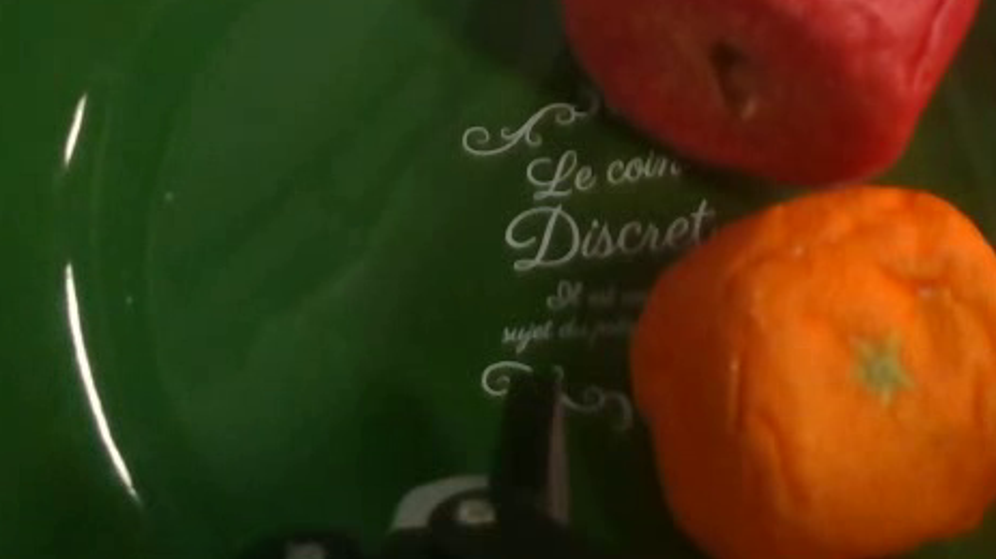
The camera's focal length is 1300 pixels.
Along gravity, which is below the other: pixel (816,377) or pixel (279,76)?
pixel (279,76)
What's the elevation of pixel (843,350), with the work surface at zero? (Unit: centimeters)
5.0
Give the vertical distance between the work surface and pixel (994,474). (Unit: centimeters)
4.6
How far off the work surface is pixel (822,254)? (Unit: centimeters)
4.9
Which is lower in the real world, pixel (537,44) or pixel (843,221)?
pixel (537,44)
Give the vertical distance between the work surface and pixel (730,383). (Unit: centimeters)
4.6
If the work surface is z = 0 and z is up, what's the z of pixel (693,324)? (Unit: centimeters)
3.8
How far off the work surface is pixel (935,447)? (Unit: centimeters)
4.9
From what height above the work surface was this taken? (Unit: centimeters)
23.0
